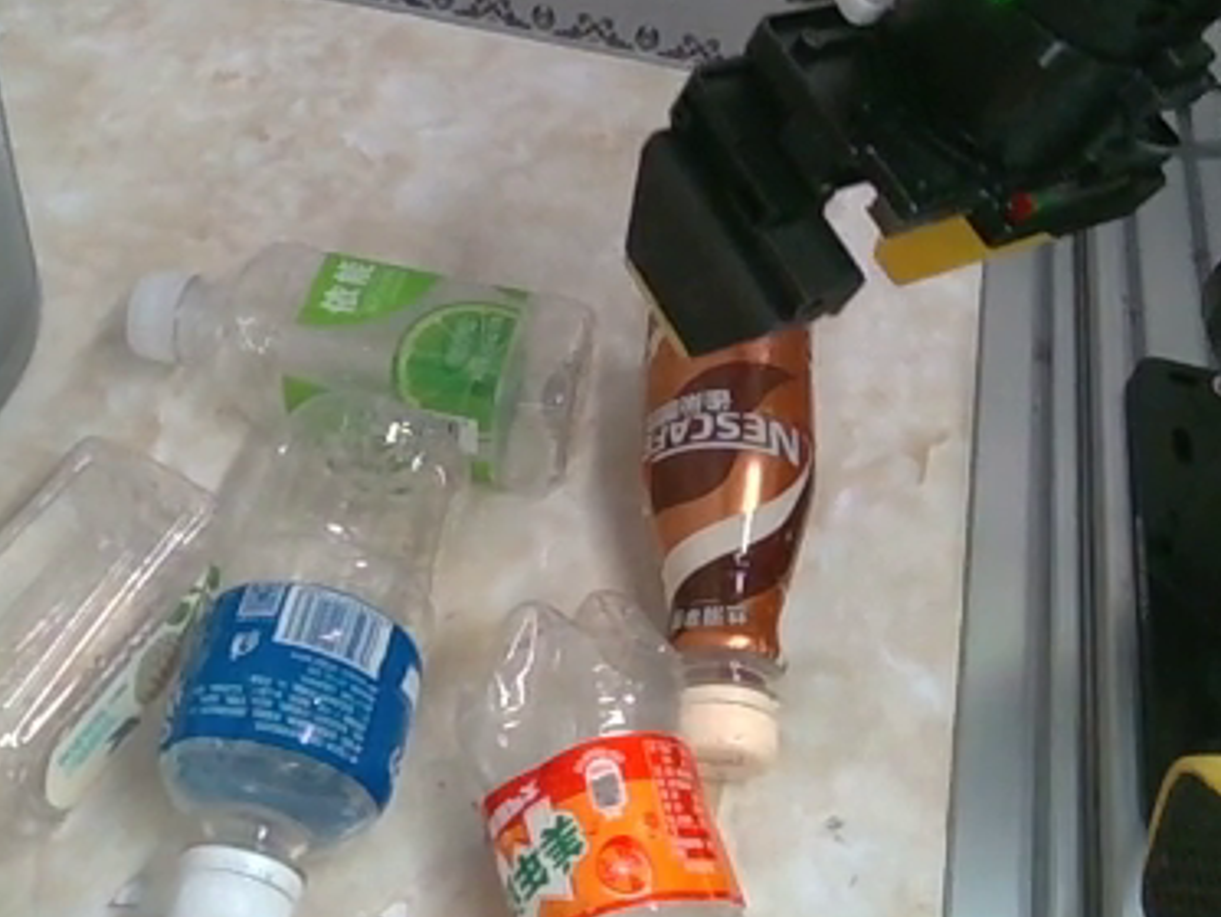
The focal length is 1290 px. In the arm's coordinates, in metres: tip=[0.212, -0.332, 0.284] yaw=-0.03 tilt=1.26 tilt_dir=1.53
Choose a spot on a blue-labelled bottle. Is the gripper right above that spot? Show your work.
Blue-labelled bottle: pixel (289, 705)
Spot straight below the gripper: below the picture
Gap right in the picture ≈ -0.048 m
Gap up in the picture ≈ 0.127 m
Picture right, in the arm's axes = (cos(yaw), sin(yaw)) = (cos(-0.03), sin(-0.03)) = (1.000, -0.030)
Picture up, in the arm's axes = (-sin(yaw), cos(yaw)) = (0.030, 1.000)
Move = gap right × picture right + gap up × picture up = -0.048 × (1.000, -0.030) + 0.127 × (0.030, 1.000) = (-0.044, 0.128) m
New position = tip + move = (0.212, -0.332) + (-0.044, 0.128) = (0.168, -0.204) m
Length of the move = √((-0.044)² + 0.128²) = 0.135 m
Lined up (within 0.02 m)? 0.135 ≥ 0.02, so no
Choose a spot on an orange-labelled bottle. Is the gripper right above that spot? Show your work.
Orange-labelled bottle: pixel (603, 840)
Spot straight below the gripper: below the picture
Gap right in the picture ≈ 0.031 m
Gap up in the picture ≈ 0.097 m
Picture right, in the arm's axes = (cos(yaw), sin(yaw)) = (cos(-0.03), sin(-0.03)) = (1.000, -0.030)
Picture up, in the arm's axes = (-sin(yaw), cos(yaw)) = (0.030, 1.000)
Move = gap right × picture right + gap up × picture up = 0.031 × (1.000, -0.030) + 0.097 × (0.030, 1.000) = (0.034, 0.096) m
New position = tip + move = (0.212, -0.332) + (0.034, 0.096) = (0.246, -0.236) m
Length of the move = √(0.034² + 0.096²) = 0.102 m
Lined up (within 0.02 m)? 0.102 ≥ 0.02, so no
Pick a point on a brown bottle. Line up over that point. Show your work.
Brown bottle: pixel (728, 496)
Spot straight below the gripper: below the picture
Gap right in the picture ≈ 0.074 m
Gap up in the picture ≈ 0.206 m
Picture right, in the arm's axes = (cos(yaw), sin(yaw)) = (cos(-0.03), sin(-0.03)) = (1.000, -0.030)
Picture up, in the arm's axes = (-sin(yaw), cos(yaw)) = (0.030, 1.000)
Move = gap right × picture right + gap up × picture up = 0.074 × (1.000, -0.030) + 0.206 × (0.030, 1.000) = (0.080, 0.204) m
New position = tip + move = (0.212, -0.332) + (0.080, 0.204) = (0.292, -0.128) m
Length of the move = √(0.080² + 0.204²) = 0.219 m
Lined up before moving (within 0.02 m)? 0.219 ≥ 0.02, so no
